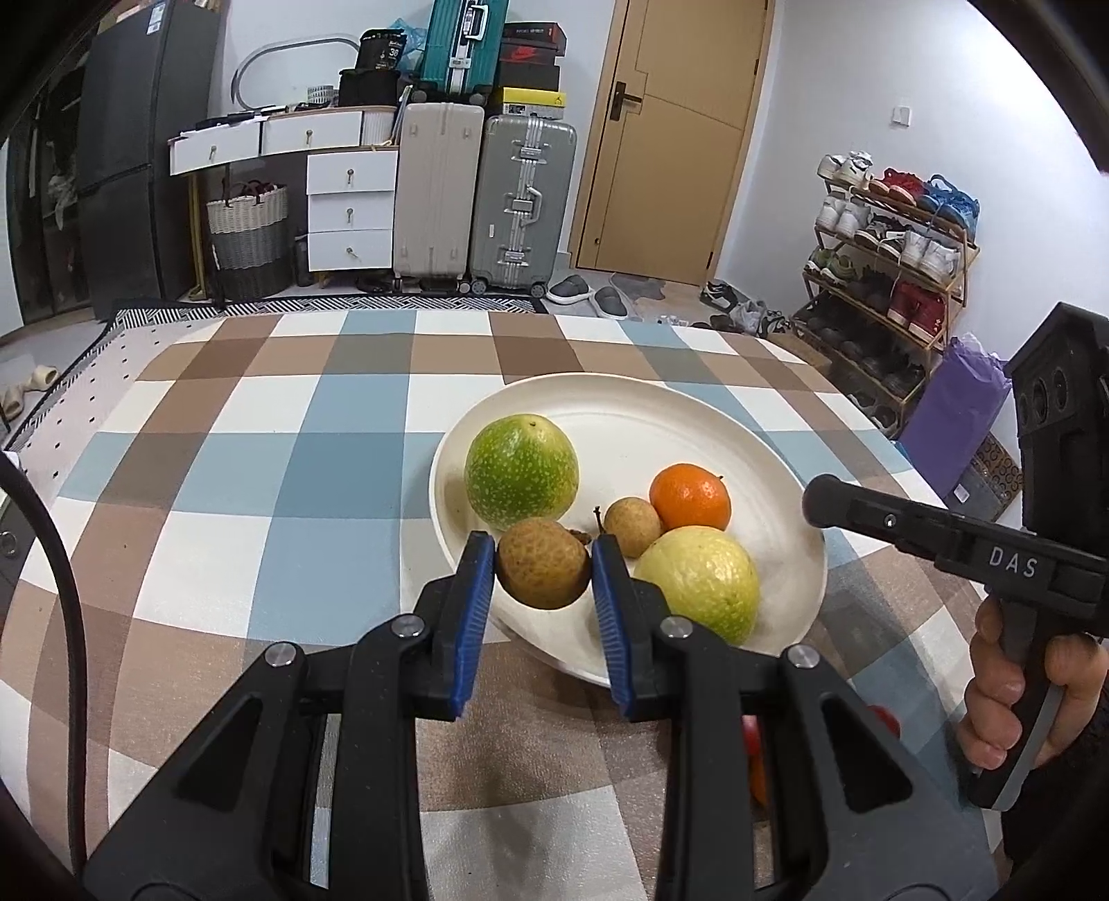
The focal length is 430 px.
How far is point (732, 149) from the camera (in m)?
2.17
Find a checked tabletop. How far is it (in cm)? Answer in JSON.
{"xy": [229, 471], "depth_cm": 20.6}
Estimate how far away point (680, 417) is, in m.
0.29
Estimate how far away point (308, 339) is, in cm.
33.7
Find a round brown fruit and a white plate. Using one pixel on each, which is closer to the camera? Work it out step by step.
Round brown fruit: at (543, 563), depth ~ 12.0 cm
White plate: at (624, 409), depth ~ 30.0 cm
Depths: 12.0 < 30.0
Answer: round brown fruit
